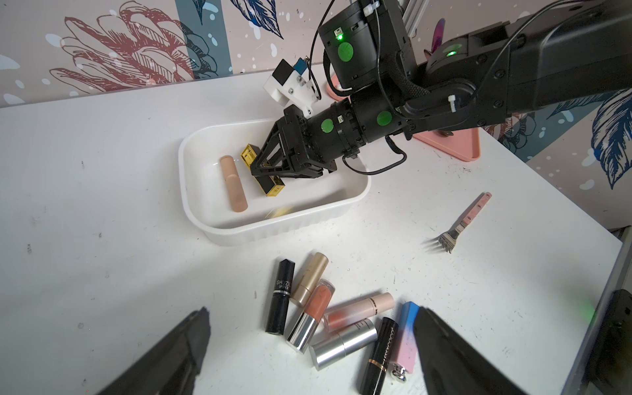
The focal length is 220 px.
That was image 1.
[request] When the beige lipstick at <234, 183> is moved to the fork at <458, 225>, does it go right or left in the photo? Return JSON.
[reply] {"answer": "right"}
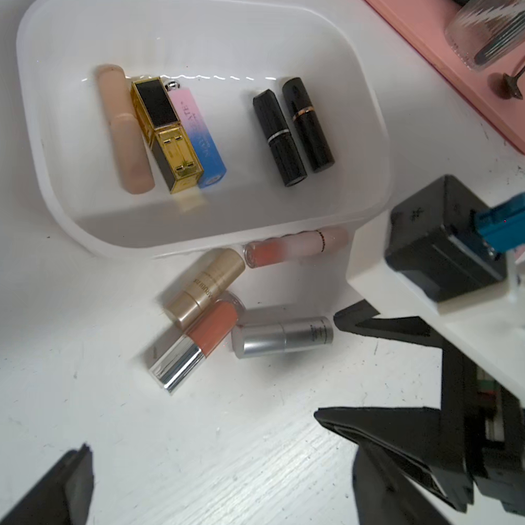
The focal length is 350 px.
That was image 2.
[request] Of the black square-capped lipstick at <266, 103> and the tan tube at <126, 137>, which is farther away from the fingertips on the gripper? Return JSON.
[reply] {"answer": "black square-capped lipstick"}
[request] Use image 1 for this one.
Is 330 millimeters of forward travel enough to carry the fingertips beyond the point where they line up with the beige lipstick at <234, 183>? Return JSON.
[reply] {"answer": true}
